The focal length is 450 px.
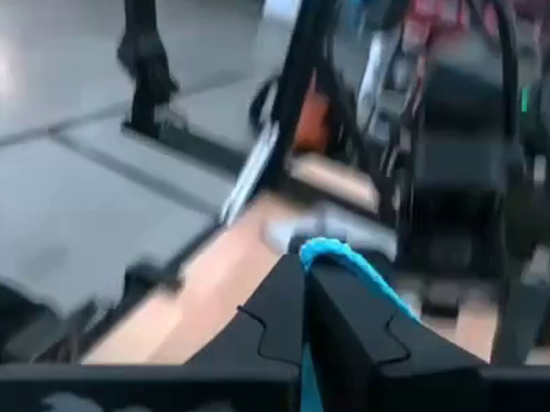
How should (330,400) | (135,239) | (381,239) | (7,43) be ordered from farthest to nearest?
1. (7,43)
2. (135,239)
3. (381,239)
4. (330,400)

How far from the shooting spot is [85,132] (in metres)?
2.373

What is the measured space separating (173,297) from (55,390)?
0.443 metres

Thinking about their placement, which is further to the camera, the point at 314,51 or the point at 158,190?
the point at 158,190

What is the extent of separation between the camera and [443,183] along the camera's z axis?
24.2 centimetres

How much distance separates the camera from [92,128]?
2419mm

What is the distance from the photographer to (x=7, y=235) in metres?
1.604

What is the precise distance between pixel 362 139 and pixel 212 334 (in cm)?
33.0

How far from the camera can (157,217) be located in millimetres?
1903

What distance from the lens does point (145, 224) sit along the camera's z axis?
6.060ft

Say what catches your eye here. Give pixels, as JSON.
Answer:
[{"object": "blue fabric", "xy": [327, 247]}]

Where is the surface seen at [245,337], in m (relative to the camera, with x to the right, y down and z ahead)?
(-0.004, 0.019, 0.066)

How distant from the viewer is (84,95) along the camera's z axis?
2.685 meters

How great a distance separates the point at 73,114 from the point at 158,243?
3.794 feet

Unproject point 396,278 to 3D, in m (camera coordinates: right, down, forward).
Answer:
(0.071, 0.042, 0.264)

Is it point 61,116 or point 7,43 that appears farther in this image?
point 7,43

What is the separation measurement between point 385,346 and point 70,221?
1876 millimetres

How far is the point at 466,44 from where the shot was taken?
10.59 inches
